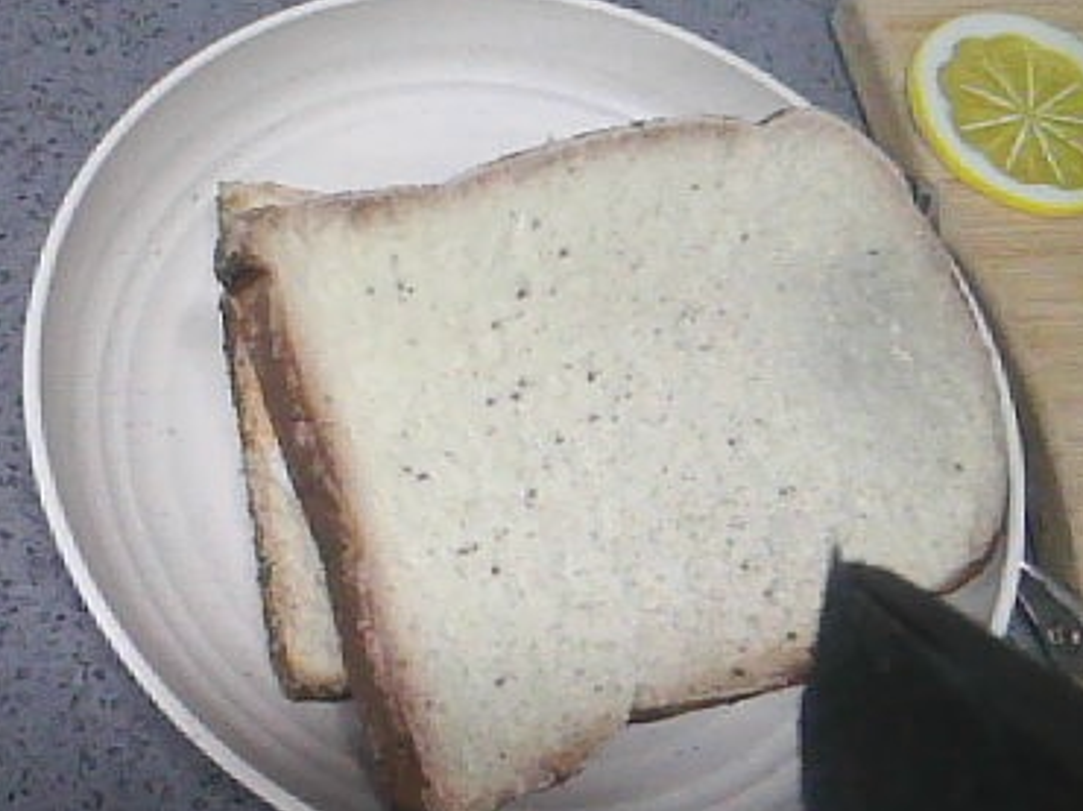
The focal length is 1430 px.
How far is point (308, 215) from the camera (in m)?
0.251
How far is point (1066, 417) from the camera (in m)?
0.312
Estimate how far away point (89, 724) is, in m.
0.263
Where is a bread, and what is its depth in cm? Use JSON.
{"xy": [595, 387], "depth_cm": 25.7}
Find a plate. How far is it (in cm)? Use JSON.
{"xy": [387, 86], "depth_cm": 33.5}
